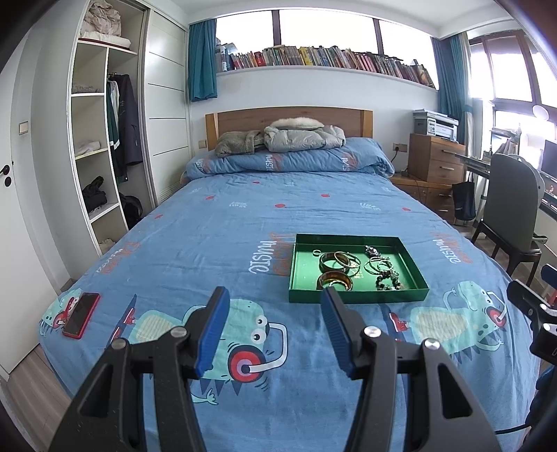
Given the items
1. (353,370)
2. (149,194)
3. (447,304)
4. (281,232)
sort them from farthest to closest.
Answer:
(149,194) > (281,232) > (447,304) > (353,370)

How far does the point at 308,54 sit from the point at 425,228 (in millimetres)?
1882

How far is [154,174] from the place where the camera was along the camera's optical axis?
140.8 centimetres

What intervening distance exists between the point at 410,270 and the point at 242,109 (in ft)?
6.25

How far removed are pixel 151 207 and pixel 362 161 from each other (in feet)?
5.48

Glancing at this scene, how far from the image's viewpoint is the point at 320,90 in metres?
1.63

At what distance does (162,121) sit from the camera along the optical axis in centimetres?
141.0

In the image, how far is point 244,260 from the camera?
536 mm

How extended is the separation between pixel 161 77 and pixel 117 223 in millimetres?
1245

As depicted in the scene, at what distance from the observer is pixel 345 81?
1562 millimetres

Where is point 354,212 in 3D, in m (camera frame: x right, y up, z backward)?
(0.309, 0.083, -0.796)

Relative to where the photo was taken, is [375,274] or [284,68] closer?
[375,274]

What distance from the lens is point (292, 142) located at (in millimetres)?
1399

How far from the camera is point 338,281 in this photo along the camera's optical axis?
0.44 meters

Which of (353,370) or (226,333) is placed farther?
(226,333)

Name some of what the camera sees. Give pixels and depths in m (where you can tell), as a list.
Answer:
- small ring (316, 252)
- bed (244, 223): 0.741 m
- wide amber bangle (334, 280)

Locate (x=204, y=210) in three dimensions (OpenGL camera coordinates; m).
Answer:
(-0.304, 0.102, -0.881)

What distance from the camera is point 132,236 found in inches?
28.37
